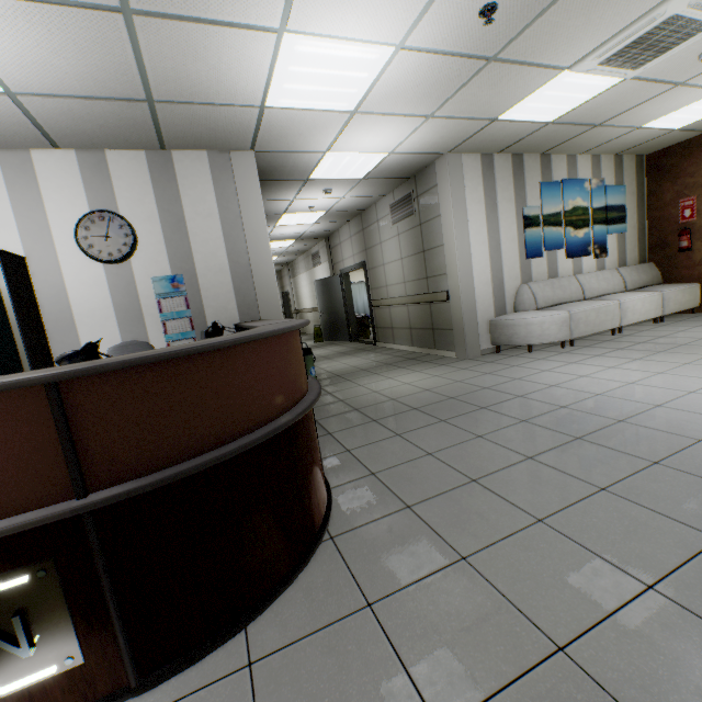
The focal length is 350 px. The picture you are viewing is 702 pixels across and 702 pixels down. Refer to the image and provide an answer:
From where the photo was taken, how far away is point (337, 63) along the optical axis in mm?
3018

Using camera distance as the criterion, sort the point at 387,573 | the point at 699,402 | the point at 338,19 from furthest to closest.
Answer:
the point at 699,402 → the point at 338,19 → the point at 387,573

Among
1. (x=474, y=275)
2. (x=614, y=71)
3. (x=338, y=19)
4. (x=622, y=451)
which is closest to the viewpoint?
(x=622, y=451)

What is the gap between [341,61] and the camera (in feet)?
9.88

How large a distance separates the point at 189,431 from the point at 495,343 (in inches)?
221

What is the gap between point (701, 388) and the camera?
10.6 feet

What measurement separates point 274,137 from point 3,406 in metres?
4.09

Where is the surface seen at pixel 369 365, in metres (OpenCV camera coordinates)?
(0.34, 0.28, 6.66)

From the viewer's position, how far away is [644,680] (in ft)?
3.56

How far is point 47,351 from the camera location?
12.2 ft

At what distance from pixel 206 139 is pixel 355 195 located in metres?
3.57

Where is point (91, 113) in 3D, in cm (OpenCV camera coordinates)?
(-236, -216, 320)

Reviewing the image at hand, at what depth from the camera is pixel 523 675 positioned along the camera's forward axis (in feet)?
3.77

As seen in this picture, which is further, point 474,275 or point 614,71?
point 474,275

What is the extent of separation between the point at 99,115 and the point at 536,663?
4834 mm

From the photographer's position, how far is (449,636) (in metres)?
1.31

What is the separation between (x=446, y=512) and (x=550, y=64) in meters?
4.32

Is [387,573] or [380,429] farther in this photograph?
[380,429]

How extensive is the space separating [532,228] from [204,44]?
565 centimetres

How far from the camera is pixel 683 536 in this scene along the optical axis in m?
1.60

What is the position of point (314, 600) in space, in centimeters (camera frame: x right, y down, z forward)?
(-16, 111, 156)

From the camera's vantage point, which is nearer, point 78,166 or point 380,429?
point 380,429

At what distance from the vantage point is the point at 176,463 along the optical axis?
1312 mm
